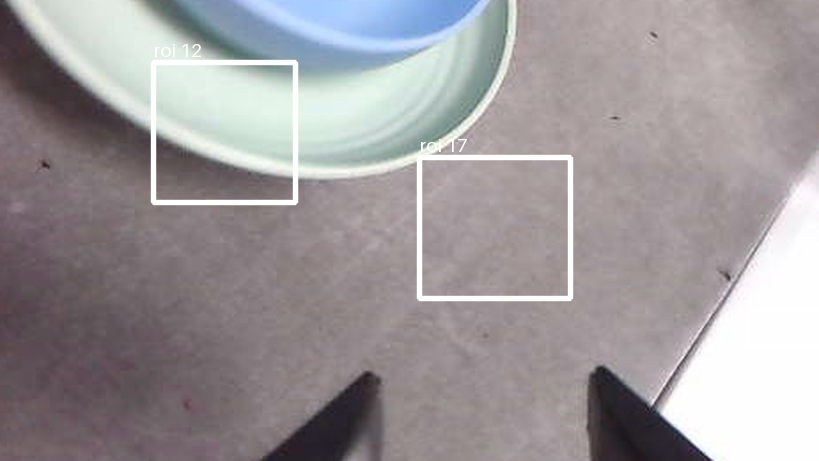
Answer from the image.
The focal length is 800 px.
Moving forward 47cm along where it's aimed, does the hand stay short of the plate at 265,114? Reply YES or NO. NO
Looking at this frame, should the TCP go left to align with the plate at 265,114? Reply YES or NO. YES
